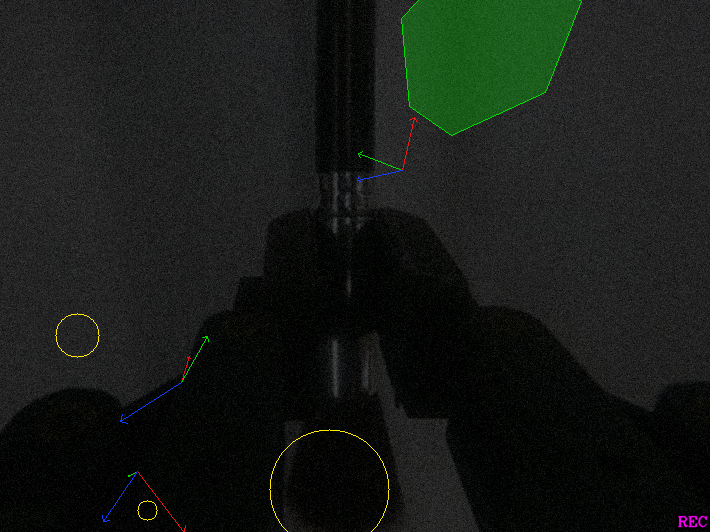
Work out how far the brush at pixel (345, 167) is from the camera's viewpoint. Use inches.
3.4 in
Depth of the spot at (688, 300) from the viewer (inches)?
6.0 in
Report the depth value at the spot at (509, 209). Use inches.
5.9 in
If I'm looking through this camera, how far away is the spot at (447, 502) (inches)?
6.2 in
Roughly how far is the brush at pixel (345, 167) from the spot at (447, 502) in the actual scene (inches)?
4.8 in
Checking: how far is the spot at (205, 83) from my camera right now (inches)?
5.9 in
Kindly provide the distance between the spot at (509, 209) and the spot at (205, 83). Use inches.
4.1 in
